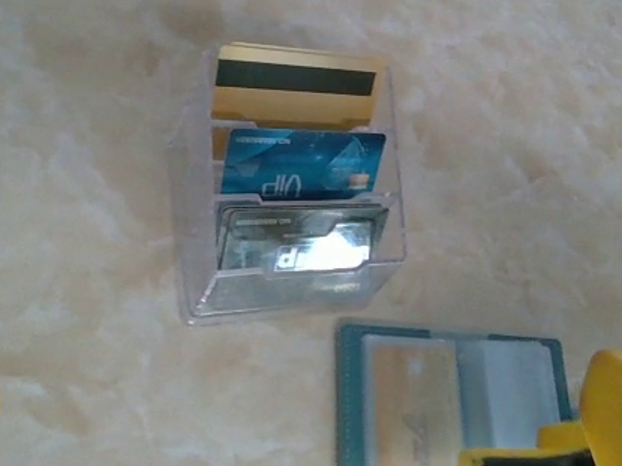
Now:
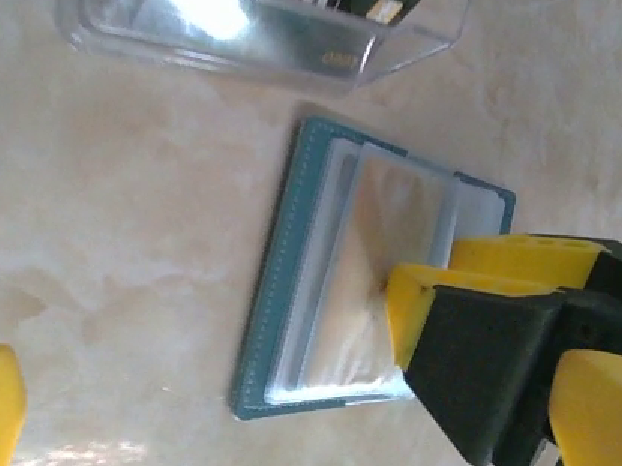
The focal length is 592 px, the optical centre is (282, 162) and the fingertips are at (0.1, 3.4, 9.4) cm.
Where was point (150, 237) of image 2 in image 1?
[256, 426]
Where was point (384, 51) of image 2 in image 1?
[373, 275]
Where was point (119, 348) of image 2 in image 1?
out of view
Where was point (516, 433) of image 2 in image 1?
out of view
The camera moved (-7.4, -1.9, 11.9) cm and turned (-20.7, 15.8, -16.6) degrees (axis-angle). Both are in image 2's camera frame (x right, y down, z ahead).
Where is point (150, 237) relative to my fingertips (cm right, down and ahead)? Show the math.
In image 1: (256, 426)
Lens distortion: small
Corrected for the turn = (256, 426) rotated by (20.7, -15.8, 16.6) degrees = (52, 166)
Disparity in x = 52 − 150 = -98 px
Pixels from centre = 52 − 282 = -230 px
Depth = (focal length × move right − pixels from centre × move ahead) ÷ disparity = (592 × (-7.4) − (-230) × 11.9) ÷ (-98) = (-4380.8 − (-2737)) ÷ (-98) = -1643.8 ÷ (-98) = 16.8 cm
Right of the camera = (x − centre x) × depth ÷ focal length = (150 − 282) × 16.8 ÷ 592 = -3.7 cm
Down from the camera = (y − centre y) × depth ÷ focal length = (237 − 162) × 16.8 ÷ 592 = 2.1 cm
From the fingertips = (right, down, depth) − fingertips = (-3.7, 2.1, 16.8) − (0.1, 3.4, 9.4) = (-3.8, -1.3, 7.4) cm
Between the fingers? no
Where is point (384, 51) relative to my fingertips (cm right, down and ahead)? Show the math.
In image 1: (373, 275)
Lens distortion: small
Corrected for the turn = (373, 275) rotated by (20.7, -15.8, 16.6) degrees = (204, 58)
Disparity in x = 204 − 384 = -180 px
Pixels from centre = 204 − 282 = -78 px
Depth = (focal length × move right − pixels from centre × move ahead) ÷ disparity = (592 × (-7.4) − (-78) × 11.9) ÷ (-180) = (-4380.8 − (-928.2)) ÷ (-180) = -3452.6 ÷ (-180) = 19.2 cm
Right of the camera = (x − centre x) × depth ÷ focal length = (384 − 282) × 19.2 ÷ 592 = 3.3 cm
Down from the camera = (y − centre y) × depth ÷ focal length = (51 − 162) × 19.2 ÷ 592 = -3.6 cm
From the fingertips = (right, down, depth) − fingertips = (3.3, -3.6, 19.2) − (0.1, 3.4, 9.4) = (3.2, -7.0, 9.8) cm
Between the fingers? no
